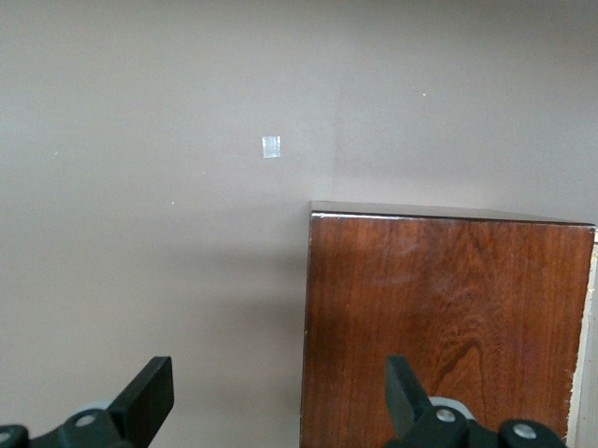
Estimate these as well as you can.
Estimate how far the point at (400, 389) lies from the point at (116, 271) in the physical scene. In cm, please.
52.9
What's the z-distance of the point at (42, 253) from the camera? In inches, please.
21.5
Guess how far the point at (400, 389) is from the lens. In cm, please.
12.3
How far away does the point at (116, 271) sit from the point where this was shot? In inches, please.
21.6
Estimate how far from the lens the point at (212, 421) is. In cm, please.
57.1
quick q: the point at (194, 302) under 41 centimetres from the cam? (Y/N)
N
